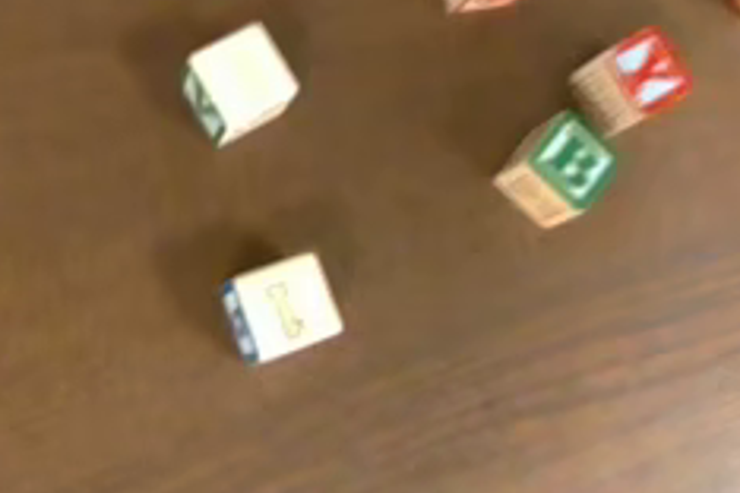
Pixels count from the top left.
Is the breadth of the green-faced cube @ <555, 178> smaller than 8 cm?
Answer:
yes
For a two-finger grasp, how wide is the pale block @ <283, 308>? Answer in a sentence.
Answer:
The true width of the pale block @ <283, 308> is 3.5 cm.
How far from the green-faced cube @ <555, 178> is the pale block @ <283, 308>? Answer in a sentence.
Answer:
The Euclidean distance from the pale block @ <283, 308> to the green-faced cube @ <555, 178> measures 11.8 cm.
